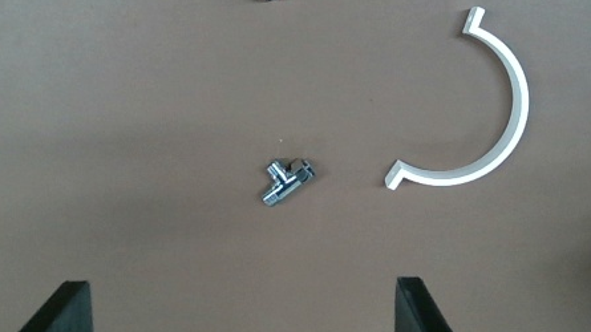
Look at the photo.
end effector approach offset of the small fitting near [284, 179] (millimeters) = 347
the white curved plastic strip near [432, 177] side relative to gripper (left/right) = right
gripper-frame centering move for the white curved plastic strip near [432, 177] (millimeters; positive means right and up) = 161, -48
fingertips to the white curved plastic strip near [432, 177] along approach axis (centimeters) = 34.1
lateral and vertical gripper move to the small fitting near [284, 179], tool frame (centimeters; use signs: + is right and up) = 1.5, -5.2
